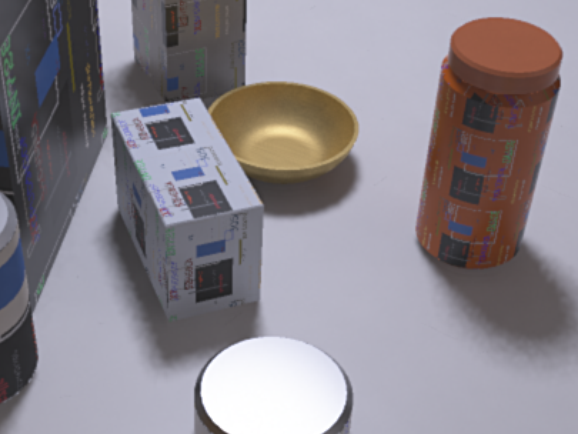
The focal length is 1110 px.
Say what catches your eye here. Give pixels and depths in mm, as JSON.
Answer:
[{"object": "bowl", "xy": [284, 130], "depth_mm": 821}, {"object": "box", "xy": [187, 209], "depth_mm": 633}, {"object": "can", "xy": [273, 413], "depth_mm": 572}]

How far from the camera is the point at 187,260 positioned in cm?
64.3

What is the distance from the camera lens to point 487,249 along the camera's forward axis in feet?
2.299

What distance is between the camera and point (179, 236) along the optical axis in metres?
0.629

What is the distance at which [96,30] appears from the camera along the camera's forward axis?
0.752 metres

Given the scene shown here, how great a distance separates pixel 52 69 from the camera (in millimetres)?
659

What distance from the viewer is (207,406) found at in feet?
1.881

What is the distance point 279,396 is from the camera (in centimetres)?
58.1

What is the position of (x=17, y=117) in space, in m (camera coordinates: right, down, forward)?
(-0.146, -0.053, 0.604)

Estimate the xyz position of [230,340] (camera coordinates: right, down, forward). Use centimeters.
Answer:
(-3.5, 7.4, 66.0)

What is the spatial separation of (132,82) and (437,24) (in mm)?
271

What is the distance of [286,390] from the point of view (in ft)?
1.917
